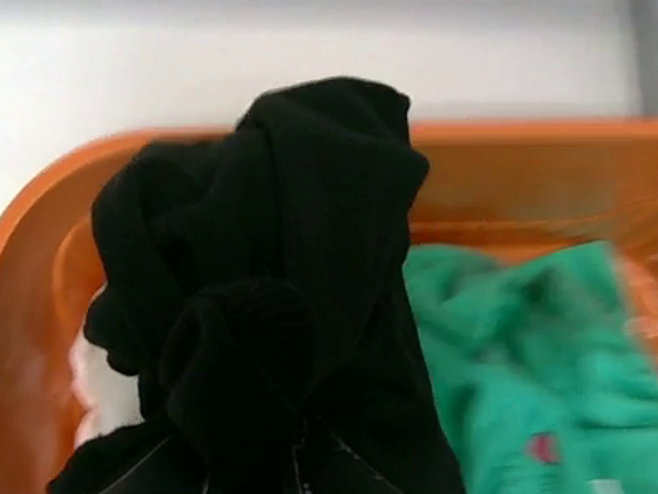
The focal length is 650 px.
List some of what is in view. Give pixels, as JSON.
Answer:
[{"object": "black garment", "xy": [278, 225]}]

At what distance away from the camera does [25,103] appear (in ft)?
1.457

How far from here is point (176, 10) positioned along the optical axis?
47.1 centimetres

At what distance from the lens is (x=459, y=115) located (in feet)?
1.534

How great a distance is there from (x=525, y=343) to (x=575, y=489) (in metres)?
0.066

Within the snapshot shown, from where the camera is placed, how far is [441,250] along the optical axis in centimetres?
34.5

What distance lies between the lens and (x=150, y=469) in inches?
3.35

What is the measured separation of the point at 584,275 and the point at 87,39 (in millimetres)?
362

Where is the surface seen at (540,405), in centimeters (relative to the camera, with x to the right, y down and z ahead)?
(8.4, 6.3, 26.2)

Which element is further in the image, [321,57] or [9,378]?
[321,57]

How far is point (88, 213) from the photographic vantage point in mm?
291

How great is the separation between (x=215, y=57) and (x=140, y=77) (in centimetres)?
5.4

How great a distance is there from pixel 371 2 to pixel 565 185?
228mm

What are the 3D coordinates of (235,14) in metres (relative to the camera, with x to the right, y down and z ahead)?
(-0.068, -0.164, 0.474)

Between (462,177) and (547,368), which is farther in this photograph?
(462,177)

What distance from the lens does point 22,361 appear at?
266 millimetres

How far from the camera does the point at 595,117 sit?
0.475 meters

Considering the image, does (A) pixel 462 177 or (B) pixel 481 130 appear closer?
(B) pixel 481 130
